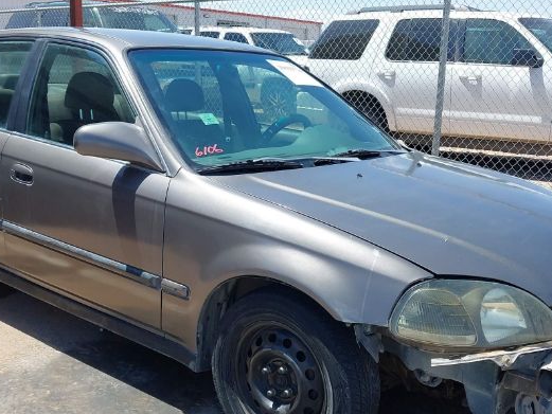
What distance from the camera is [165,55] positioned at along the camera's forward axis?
11.9 ft

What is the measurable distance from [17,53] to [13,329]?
1.56 meters

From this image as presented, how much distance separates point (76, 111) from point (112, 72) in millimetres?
312

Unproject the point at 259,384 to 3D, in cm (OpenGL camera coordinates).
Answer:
(-7, -70, -283)

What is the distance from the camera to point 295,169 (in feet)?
10.4

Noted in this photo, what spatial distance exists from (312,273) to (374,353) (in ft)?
1.15

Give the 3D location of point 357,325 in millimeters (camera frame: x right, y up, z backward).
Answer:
(283, -412, -2492)

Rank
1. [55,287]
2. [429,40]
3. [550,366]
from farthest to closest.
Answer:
1. [429,40]
2. [55,287]
3. [550,366]

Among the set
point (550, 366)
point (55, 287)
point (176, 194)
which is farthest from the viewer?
point (55, 287)

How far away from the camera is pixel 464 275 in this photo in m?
2.45

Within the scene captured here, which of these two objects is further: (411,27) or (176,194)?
(411,27)

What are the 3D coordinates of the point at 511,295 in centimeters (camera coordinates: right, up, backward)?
(80, -30, -246)

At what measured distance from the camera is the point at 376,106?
9.32 meters

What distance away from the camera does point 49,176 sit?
137 inches

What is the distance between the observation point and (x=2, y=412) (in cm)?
316

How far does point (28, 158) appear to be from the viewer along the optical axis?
11.8 ft

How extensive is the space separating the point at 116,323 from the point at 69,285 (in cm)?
36

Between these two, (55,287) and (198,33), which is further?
(198,33)

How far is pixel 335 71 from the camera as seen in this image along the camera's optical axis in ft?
30.9

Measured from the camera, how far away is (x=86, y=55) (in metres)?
3.63

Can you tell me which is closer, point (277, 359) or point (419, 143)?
point (277, 359)

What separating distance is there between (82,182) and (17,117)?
0.75 m

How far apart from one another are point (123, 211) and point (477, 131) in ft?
20.9
